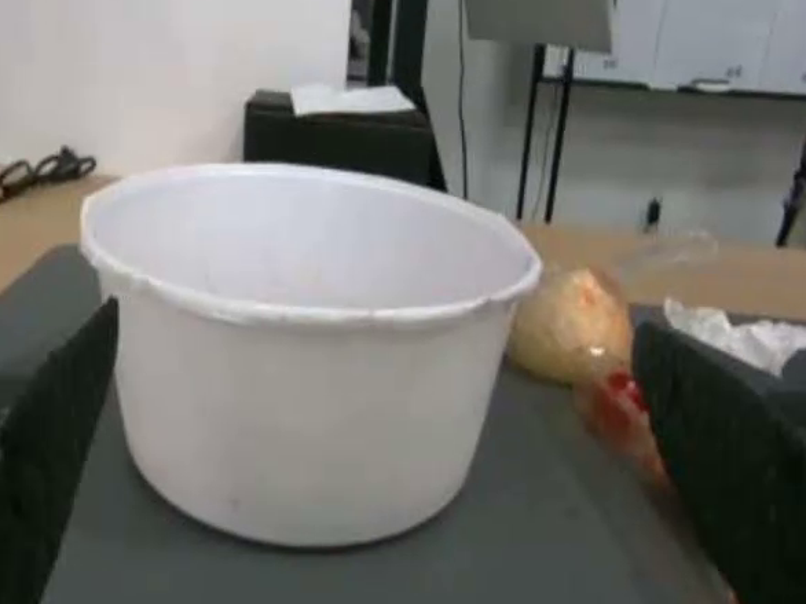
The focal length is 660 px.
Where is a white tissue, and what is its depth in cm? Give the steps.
Position in the image: (310, 101)
Opposite edges: (292, 100), (405, 97)
Size in the image = sqrt((405 - 292)**2 + (100 - 97)**2) = 113 px
Real size ~ 12.2 cm
Depth = focal length * real size / size in the image = 660 * 12.2 / 113 = 71.3 cm
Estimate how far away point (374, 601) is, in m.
0.259
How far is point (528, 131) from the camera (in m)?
2.612
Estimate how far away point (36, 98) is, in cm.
79.7
